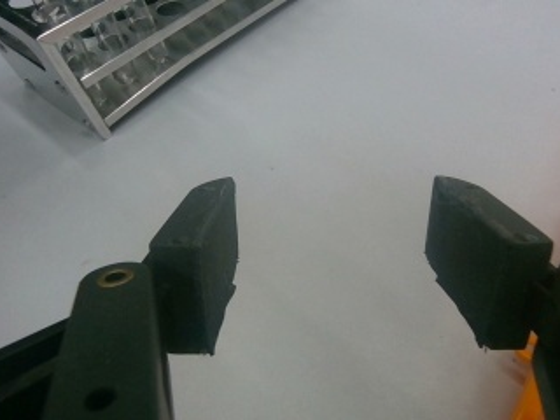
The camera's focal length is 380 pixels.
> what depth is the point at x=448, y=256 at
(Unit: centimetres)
approximately 9 cm
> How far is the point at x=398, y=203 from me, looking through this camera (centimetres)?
approximately 21 cm
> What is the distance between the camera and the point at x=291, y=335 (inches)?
approximately 7 in
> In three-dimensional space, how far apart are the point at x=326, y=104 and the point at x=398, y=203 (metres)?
approximately 0.09 m
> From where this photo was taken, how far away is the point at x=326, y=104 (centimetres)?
approximately 26 cm
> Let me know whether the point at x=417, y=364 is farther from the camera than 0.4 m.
nope
